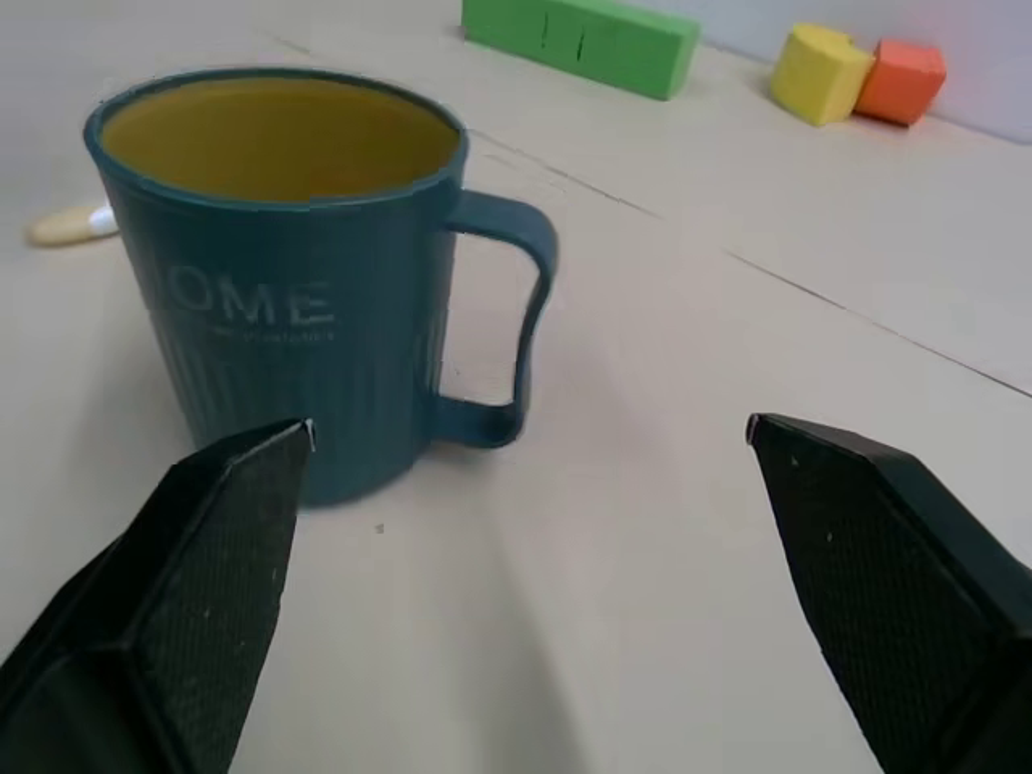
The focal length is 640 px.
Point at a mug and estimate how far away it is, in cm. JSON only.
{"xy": [245, 249], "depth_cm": 11.2}
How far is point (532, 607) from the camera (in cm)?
15.5
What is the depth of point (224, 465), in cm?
7.3
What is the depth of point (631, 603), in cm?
15.9
